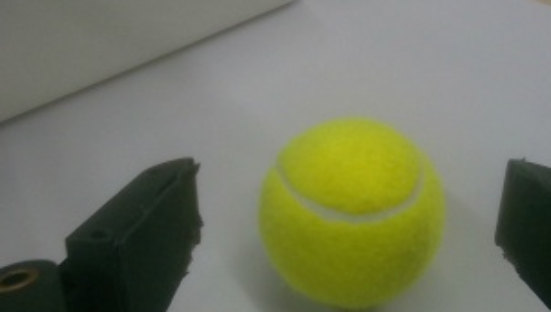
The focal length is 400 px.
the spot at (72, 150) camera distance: 0.234 m
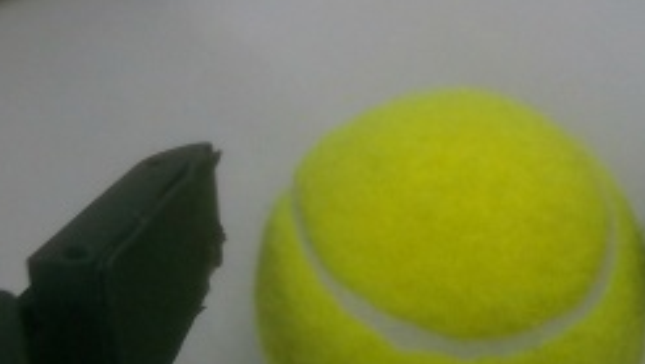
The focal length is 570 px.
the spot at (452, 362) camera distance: 0.073 m
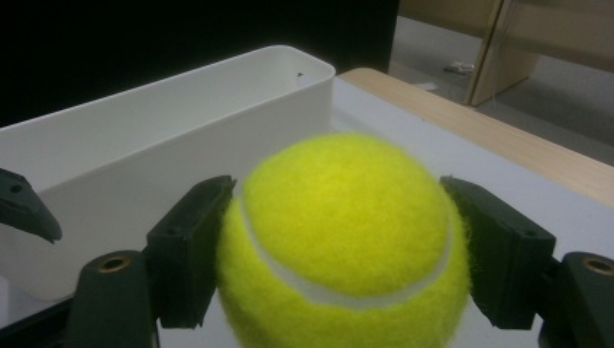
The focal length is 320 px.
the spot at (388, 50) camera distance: 1.318 m
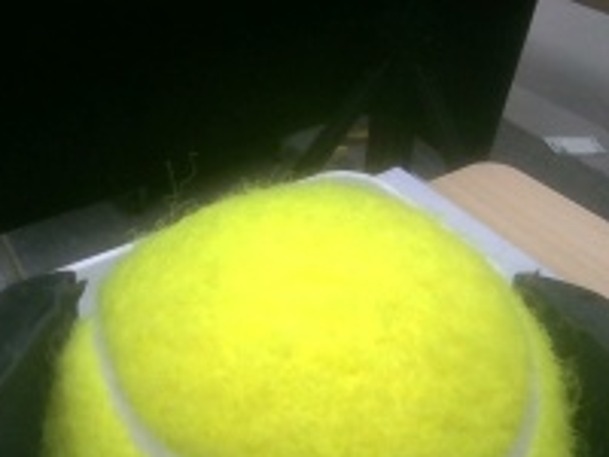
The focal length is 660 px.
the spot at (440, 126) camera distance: 1.460 m
